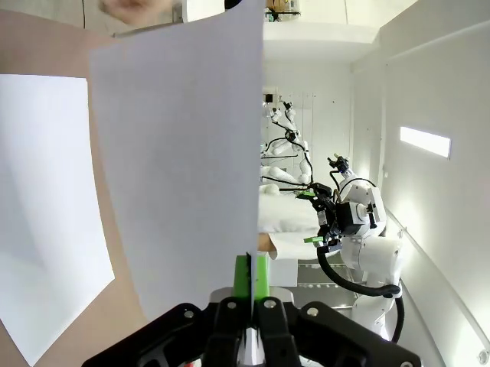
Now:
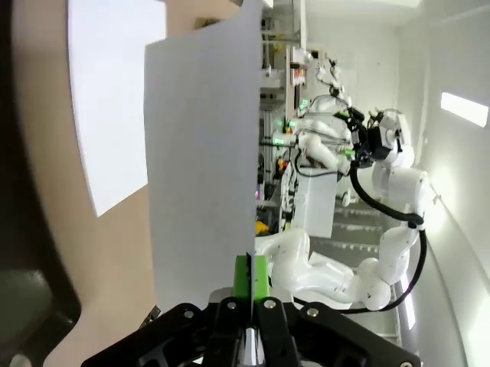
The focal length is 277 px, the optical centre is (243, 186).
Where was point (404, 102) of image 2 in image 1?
[361, 139]
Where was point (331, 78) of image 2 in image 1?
[287, 121]
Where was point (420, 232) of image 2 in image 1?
[396, 299]
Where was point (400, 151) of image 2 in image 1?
[373, 226]
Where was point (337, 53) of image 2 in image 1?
[291, 95]
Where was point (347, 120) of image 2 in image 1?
[313, 198]
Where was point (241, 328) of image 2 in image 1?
on the gripper
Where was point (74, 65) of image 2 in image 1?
out of view
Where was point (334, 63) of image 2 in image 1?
[289, 105]
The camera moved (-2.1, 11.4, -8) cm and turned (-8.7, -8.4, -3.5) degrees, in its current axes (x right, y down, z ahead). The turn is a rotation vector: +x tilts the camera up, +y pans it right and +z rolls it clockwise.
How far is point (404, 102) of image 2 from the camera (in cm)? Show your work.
Match in image 1: (361, 139)
Lens distortion: too large to triangulate
Estimated depth ≈ 401.8 cm
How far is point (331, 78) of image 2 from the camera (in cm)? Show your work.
Match in image 1: (287, 121)
Lens distortion: too large to triangulate
Estimated depth ≈ 438.2 cm
